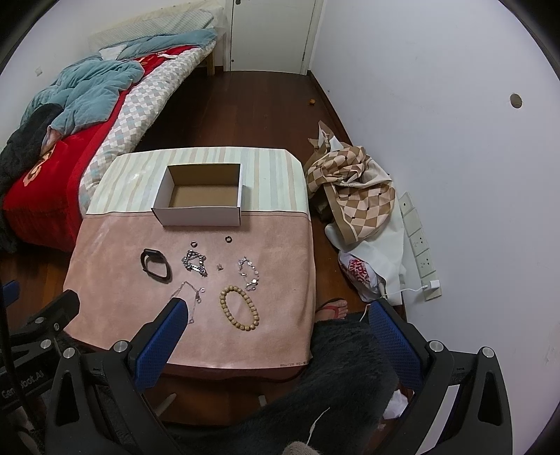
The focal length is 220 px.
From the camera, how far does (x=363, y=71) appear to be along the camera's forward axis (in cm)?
93.7

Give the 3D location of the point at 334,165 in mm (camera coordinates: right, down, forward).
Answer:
(224, -291, 810)

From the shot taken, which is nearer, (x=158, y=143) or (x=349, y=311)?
(x=349, y=311)

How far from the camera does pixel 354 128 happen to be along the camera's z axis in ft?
3.89

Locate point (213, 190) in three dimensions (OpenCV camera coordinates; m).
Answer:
(-0.153, -0.112, 0.485)

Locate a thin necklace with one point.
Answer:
(191, 298)

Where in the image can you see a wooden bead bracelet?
(240,308)

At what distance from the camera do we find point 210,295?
37.9 centimetres

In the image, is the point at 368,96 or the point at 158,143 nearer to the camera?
the point at 368,96

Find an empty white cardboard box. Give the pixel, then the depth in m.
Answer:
(198,216), 0.408 m

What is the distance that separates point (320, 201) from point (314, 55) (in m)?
1.94

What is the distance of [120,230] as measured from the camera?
408mm

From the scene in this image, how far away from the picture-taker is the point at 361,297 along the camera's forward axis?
0.84m

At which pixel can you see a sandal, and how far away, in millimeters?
(333, 308), 785 millimeters

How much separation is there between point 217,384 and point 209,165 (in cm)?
73.6

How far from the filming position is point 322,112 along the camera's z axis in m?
1.53

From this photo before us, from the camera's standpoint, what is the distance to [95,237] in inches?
15.24

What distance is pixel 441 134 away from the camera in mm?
529

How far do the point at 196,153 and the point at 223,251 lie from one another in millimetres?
314

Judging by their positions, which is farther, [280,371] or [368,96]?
[368,96]

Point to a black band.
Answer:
[156,264]

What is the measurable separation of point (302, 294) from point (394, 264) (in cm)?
49.6

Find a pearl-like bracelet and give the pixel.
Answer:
[249,272]
